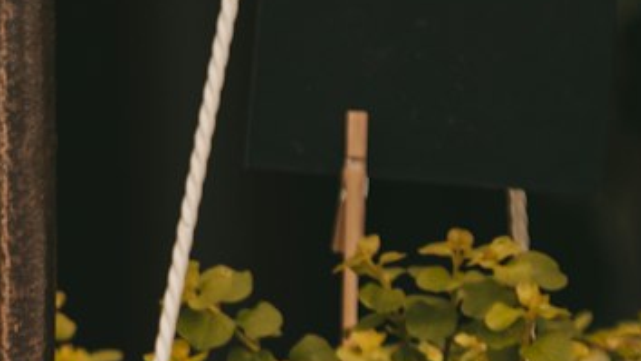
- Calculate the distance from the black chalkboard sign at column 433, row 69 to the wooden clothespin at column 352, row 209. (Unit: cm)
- About 6 centimetres.
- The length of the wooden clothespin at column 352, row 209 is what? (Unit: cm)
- About 7 centimetres.
